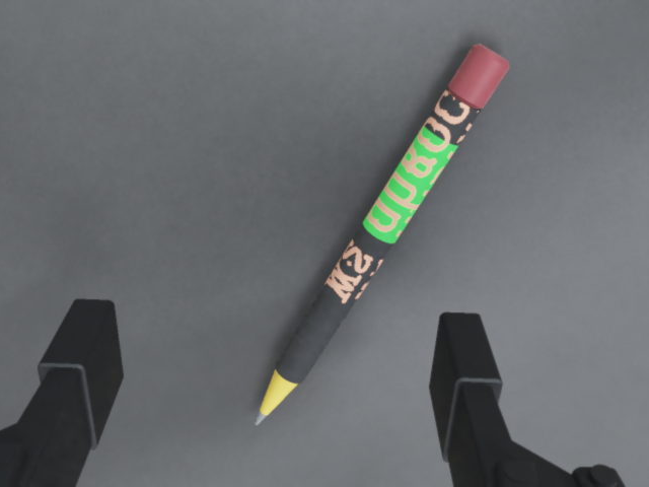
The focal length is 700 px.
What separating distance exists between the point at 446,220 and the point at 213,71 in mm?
75

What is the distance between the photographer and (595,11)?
0.561ft

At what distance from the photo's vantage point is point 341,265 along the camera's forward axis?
194 millimetres

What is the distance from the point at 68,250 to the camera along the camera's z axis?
198mm

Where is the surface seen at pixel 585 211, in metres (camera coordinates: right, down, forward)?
(0.073, -0.009, 0.196)

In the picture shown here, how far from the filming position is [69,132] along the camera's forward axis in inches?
7.17

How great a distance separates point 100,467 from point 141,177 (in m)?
0.109

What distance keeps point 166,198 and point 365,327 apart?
0.071 meters

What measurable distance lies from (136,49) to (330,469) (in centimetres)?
15.0

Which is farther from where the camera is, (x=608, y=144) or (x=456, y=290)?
(x=456, y=290)

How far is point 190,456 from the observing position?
0.771 ft

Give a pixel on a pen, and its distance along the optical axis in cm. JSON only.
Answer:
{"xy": [387, 218], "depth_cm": 18.4}

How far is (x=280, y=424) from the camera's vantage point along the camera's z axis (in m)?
0.229

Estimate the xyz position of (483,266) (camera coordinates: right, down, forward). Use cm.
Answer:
(4.6, 0.7, 20.3)

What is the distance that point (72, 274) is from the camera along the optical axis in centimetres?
20.2

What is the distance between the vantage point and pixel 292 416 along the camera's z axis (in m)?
0.228

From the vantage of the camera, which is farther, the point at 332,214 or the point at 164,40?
the point at 332,214
